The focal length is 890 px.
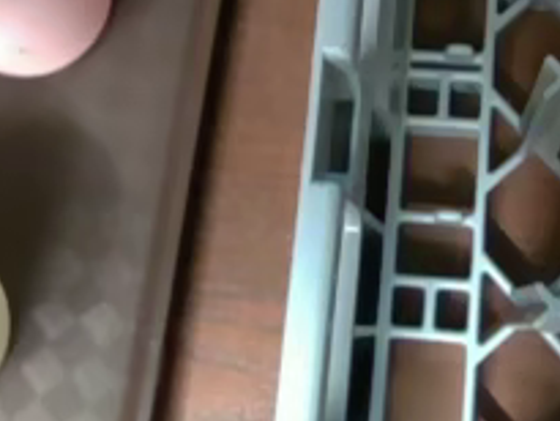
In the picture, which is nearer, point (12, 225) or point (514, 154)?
point (514, 154)

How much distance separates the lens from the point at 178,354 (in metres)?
0.305

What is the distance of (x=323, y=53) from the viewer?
0.204m

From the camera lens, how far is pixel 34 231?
319 mm

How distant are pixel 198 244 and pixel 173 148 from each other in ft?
0.113

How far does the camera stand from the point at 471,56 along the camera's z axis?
11.05 inches

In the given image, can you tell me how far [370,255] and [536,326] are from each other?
5.6 cm

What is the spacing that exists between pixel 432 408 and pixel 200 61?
0.141 m

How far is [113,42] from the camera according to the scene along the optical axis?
12.71 inches

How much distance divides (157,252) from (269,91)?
0.220 ft

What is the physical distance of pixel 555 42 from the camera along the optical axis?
287 millimetres

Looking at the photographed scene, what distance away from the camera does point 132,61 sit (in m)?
0.321

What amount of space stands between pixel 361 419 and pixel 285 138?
9.7 centimetres

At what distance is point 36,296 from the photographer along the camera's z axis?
317mm

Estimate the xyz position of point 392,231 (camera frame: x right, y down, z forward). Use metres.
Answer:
(0.036, 0.006, 0.281)

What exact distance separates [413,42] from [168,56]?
0.088 metres

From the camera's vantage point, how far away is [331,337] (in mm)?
201

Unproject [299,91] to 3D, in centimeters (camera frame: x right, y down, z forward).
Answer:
(0.7, -4.2, 30.8)

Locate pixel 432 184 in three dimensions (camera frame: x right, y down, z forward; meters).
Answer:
(0.051, -0.009, 0.290)
